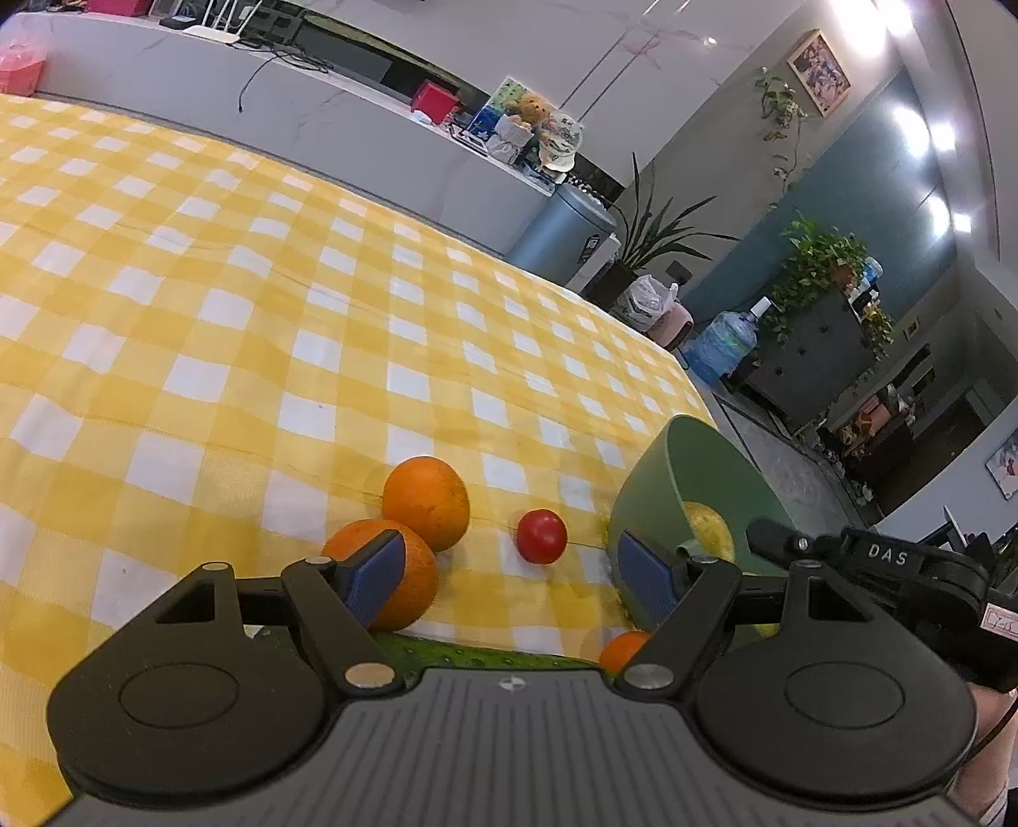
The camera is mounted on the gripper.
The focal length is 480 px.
If the left and right halves of the photo were swapped, would the part of the green bowl located at (691, 463) end up in the left half?
=> Yes
Is the green bowl located at (691, 463)'s pixel x-coordinate less than half the image width?
=> No
